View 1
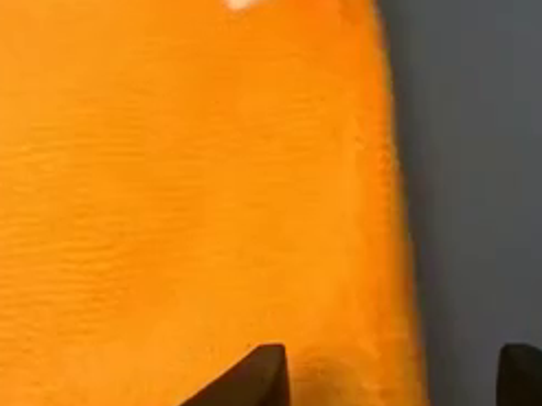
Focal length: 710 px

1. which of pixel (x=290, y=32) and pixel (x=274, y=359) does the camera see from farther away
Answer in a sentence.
Seen from the camera, of pixel (x=290, y=32) and pixel (x=274, y=359) the further one is pixel (x=290, y=32).
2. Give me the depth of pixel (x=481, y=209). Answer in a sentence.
From where the picture was taken, pixel (x=481, y=209) is about 13.7 cm away.
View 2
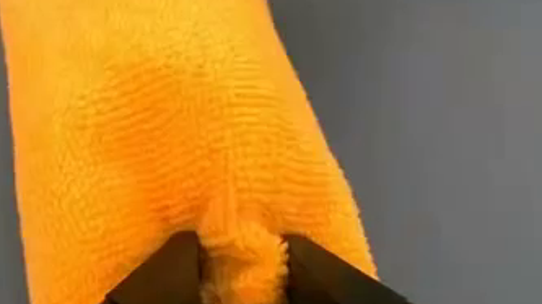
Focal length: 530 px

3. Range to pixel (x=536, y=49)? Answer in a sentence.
From the lens, pixel (x=536, y=49) is about 24.7 cm away.
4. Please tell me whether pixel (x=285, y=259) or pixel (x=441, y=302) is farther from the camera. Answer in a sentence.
Between pixel (x=285, y=259) and pixel (x=441, y=302), the more distant from the lens is pixel (x=441, y=302).
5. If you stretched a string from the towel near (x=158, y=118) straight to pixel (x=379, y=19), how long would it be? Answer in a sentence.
Measured in 3D, the distance from the towel near (x=158, y=118) to pixel (x=379, y=19) is 14.9 cm.
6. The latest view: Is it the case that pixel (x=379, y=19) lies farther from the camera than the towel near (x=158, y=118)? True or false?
True
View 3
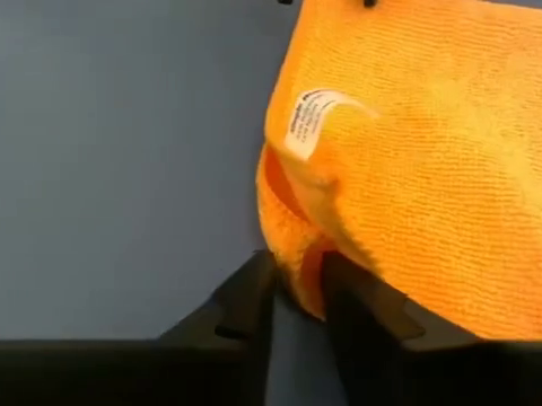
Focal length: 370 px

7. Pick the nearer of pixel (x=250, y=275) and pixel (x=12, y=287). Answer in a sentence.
Of pixel (x=250, y=275) and pixel (x=12, y=287), the lower depth value goes to pixel (x=250, y=275).
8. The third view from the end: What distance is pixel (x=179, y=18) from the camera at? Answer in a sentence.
In camera coordinates, pixel (x=179, y=18) has a depth of 15.9 cm.
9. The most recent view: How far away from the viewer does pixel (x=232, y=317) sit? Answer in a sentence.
Pixel (x=232, y=317) is at a depth of 6.5 cm.
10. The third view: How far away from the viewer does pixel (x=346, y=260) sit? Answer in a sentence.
Seen from the camera, pixel (x=346, y=260) lies at a depth of 9.5 cm.
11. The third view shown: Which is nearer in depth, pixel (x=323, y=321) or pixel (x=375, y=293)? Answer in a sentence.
Checking pixel (x=323, y=321) against pixel (x=375, y=293), the one with less depth is pixel (x=375, y=293).
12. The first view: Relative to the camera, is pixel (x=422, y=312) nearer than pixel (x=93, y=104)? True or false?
True
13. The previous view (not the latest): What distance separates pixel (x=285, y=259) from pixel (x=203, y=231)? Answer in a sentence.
distance from pixel (x=285, y=259) to pixel (x=203, y=231) is roughly 1.7 cm
